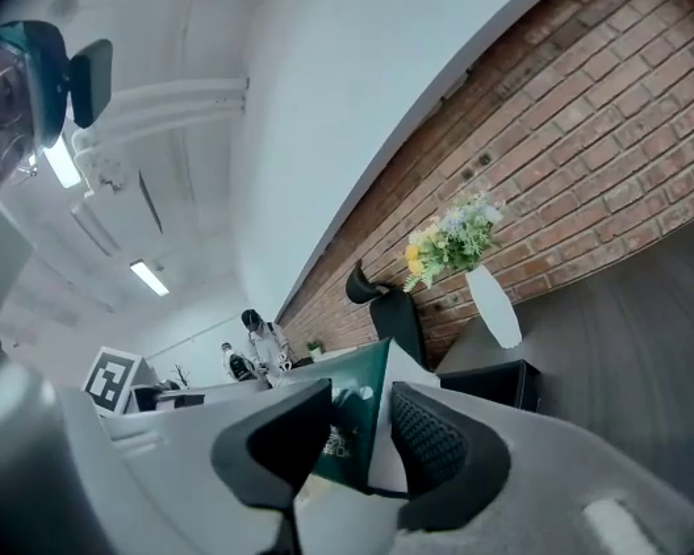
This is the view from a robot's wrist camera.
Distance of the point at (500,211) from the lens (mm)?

Maybe 484 mm.

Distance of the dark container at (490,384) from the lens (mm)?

Maybe 241 mm.

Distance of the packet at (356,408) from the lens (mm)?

Maybe 99 mm.

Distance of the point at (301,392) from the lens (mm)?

Maybe 88 mm.

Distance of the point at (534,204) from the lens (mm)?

Maybe 401 mm.

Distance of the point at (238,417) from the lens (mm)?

Maybe 62 mm.

